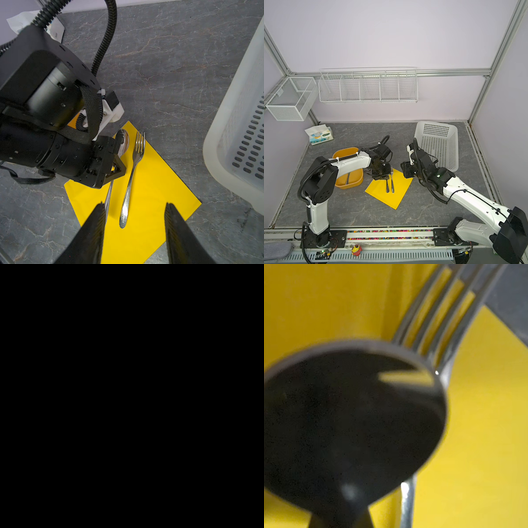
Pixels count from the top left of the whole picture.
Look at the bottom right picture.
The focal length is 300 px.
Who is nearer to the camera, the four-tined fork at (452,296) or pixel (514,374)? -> The four-tined fork at (452,296)
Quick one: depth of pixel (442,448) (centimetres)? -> 11.2 cm
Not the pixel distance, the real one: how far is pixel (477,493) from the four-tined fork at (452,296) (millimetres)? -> 87 mm
